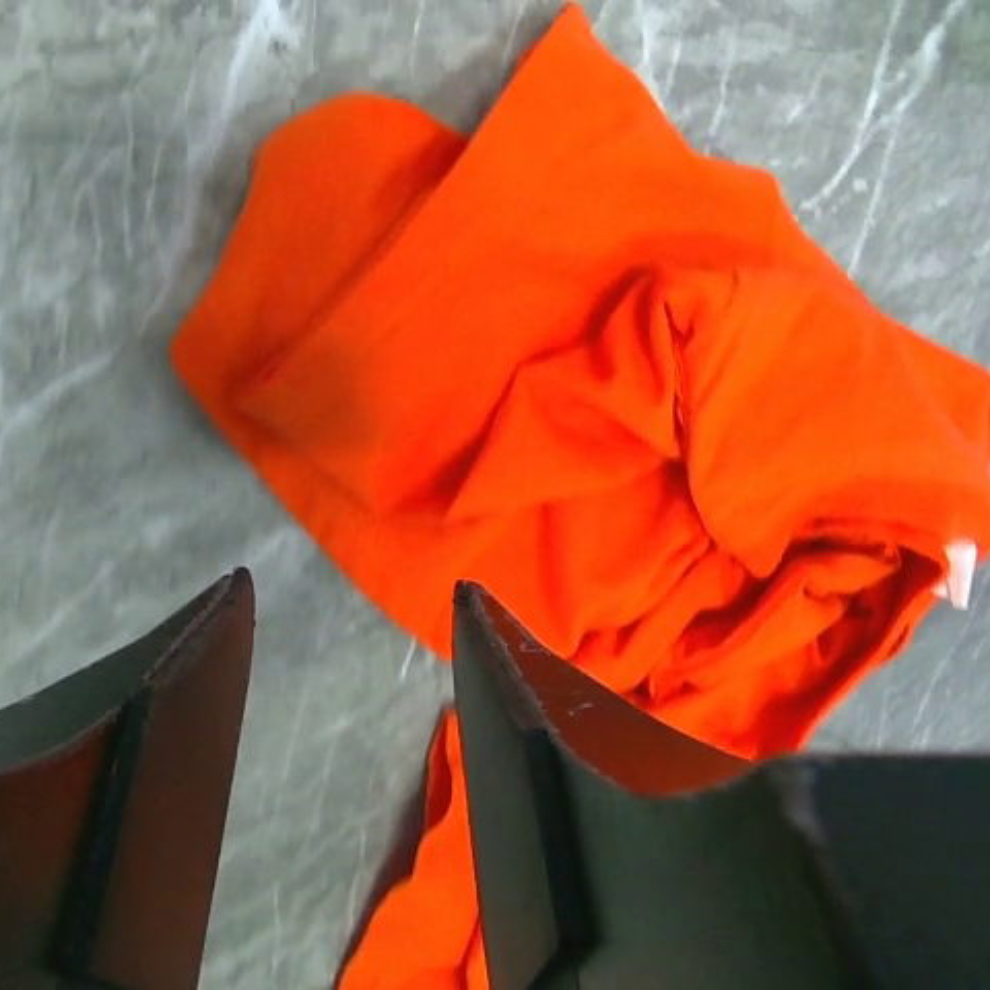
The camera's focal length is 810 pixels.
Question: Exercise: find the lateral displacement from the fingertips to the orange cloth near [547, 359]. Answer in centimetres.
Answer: 4.8 cm right

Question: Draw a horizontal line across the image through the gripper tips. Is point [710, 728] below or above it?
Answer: below

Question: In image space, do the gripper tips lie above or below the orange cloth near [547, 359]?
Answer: below

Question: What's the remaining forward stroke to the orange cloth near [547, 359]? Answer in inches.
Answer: 3.3 in

